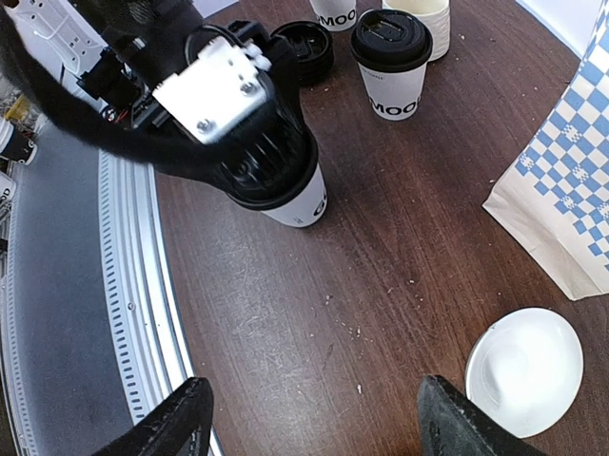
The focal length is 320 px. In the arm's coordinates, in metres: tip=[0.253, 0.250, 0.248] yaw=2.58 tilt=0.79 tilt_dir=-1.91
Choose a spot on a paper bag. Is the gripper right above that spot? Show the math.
Paper bag: pixel (548, 199)
Going straight down, the gripper lands at: (365, 355)
Gap right in the picture: about 0.169 m
Gap up in the picture: about 0.110 m
Picture right, in the arm's axes = (cos(yaw), sin(yaw)) = (cos(2.58), sin(2.58)) = (-0.846, 0.533)
Picture up, in the arm's axes = (-sin(yaw), cos(yaw)) = (-0.533, -0.846)
Move = gap right * picture right + gap up * picture up = 0.169 * (-0.846, 0.533) + 0.110 * (-0.533, -0.846) = (-0.202, -0.003) m
Target = tip + move = (0.253, 0.250) + (-0.202, -0.003) = (0.051, 0.247) m
Length of the move = sqrt((-0.202)^2 + (-0.003)^2) = 0.202 m
Lined up (within 0.02 m)? 0.202 >= 0.02, so no
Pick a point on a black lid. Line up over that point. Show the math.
Black lid: pixel (392, 42)
Going straight down, the gripper lands at: (365, 355)
Gap right in the picture: about 0.061 m
Gap up in the picture: about 0.283 m
Picture right, in the arm's axes = (cos(yaw), sin(yaw)) = (cos(2.58), sin(2.58)) = (-0.846, 0.533)
Picture up, in the arm's axes = (-sin(yaw), cos(yaw)) = (-0.533, -0.846)
Move = gap right * picture right + gap up * picture up = 0.061 * (-0.846, 0.533) + 0.283 * (-0.533, -0.846) = (-0.202, -0.207) m
Target = tip + move = (0.253, 0.250) + (-0.202, -0.207) = (0.051, 0.043) m
Length of the move = sqrt((-0.202)^2 + (-0.207)^2) = 0.289 m
Lined up already (within 0.02 m)? 0.289 >= 0.02, so no
